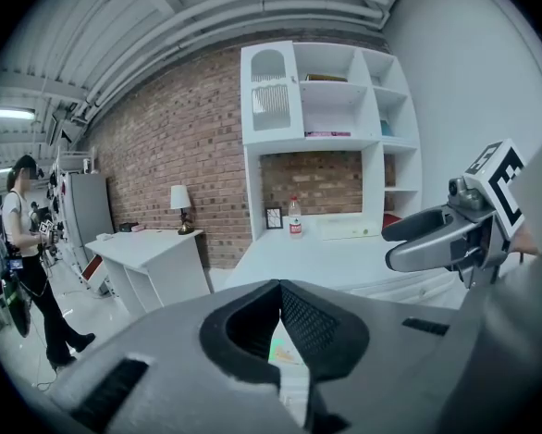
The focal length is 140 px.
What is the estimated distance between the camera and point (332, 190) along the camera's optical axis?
0.928 metres

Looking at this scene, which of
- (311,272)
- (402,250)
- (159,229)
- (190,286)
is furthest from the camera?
(159,229)

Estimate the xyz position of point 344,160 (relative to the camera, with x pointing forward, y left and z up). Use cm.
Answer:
(86.8, -51.8, 40.0)

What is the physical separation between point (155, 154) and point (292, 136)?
1297mm

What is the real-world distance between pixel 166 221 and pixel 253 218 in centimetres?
102.8

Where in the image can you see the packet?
[281, 348]

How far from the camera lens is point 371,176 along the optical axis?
0.688 m

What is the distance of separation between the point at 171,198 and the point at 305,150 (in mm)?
1031

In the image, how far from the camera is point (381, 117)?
27.34 inches

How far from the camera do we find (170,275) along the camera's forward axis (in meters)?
0.761

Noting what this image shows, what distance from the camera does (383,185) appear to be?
1.949 ft

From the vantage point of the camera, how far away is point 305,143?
2.226 feet

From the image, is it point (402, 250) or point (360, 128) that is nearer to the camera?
point (402, 250)

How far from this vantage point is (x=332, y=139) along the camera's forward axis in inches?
23.37

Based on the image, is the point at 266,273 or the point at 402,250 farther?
the point at 266,273

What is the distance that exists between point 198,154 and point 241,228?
2.279 ft

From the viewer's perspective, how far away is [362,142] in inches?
23.89

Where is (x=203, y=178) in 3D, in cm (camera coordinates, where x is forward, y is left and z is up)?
(103.6, 53.7, 30.7)
